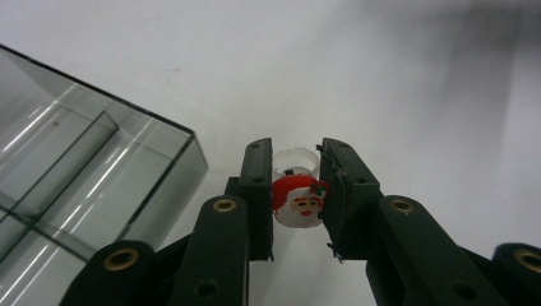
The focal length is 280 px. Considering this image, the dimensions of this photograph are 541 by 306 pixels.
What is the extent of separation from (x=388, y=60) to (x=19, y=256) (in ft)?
0.787

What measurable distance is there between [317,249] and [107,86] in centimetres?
16.7

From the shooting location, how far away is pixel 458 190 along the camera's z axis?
0.494 feet

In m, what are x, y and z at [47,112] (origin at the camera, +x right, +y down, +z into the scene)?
(-0.139, -0.025, 0.171)

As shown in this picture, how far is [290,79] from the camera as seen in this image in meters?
0.186

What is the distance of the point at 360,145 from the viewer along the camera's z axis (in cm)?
16.3

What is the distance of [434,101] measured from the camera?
0.583ft

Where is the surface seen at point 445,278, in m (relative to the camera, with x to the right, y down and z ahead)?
(0.031, 0.022, 0.048)

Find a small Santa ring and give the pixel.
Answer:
(297, 196)

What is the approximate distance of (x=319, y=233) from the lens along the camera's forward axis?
140 mm

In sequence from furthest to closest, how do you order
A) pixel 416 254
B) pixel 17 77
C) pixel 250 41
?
pixel 250 41 → pixel 17 77 → pixel 416 254

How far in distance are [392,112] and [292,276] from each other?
0.115 meters

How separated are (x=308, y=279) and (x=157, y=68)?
0.539ft

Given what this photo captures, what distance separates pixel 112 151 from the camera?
0.512ft

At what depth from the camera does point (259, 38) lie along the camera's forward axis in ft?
0.670

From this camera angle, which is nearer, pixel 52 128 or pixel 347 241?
pixel 347 241

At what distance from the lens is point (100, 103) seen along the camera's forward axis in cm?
13.5

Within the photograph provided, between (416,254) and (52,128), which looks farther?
(52,128)
